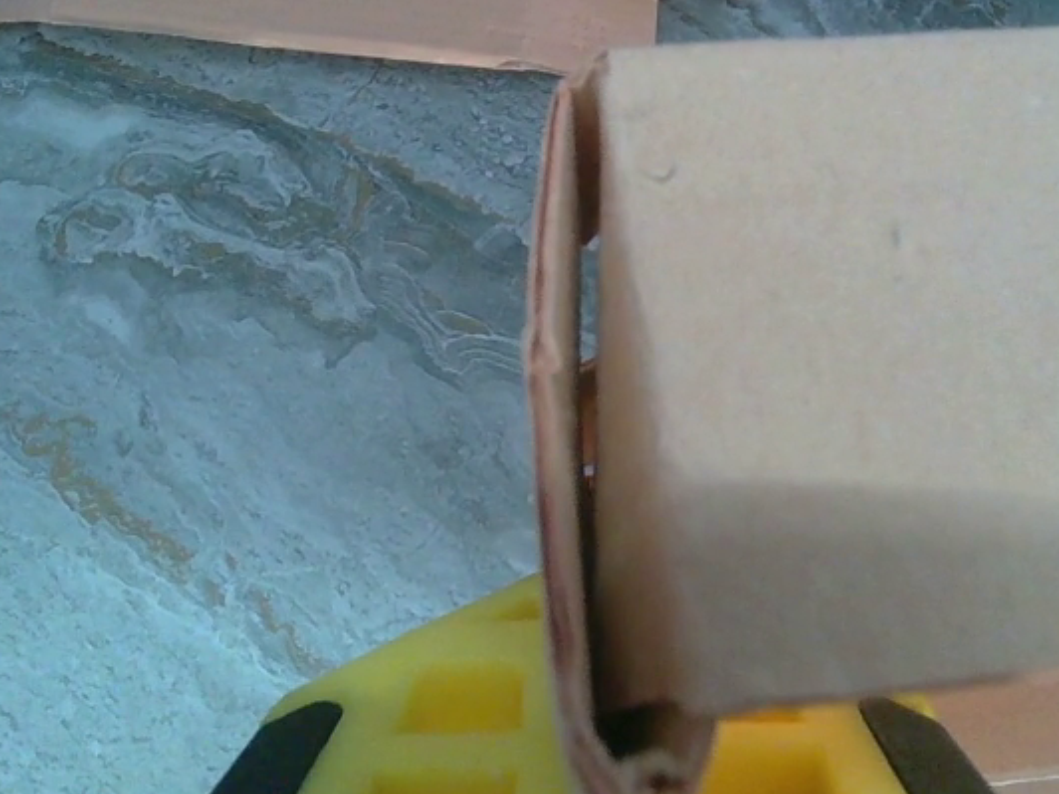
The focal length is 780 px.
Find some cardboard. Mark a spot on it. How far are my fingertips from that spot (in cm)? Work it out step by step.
Where the fingertips would meet: pixel (596, 621), depth ~ 9.3 cm
Cardboard: pixel (904, 416), depth ~ 5.0 cm
Ahead = object depth - fingertip depth = 5.0 - 9.3 = -4.3 cm
Right of the fingertips ~ 1.9 cm
Down from the fingertips ~ -2.9 cm
Total distance = sqrt(ahead**2 + right**2 + down**2) = sqrt((-4.3)**2 + 1.9**2 + (-2.9)**2) = 5.5 cm
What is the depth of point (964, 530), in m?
0.047
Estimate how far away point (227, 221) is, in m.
0.243
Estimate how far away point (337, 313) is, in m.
0.240
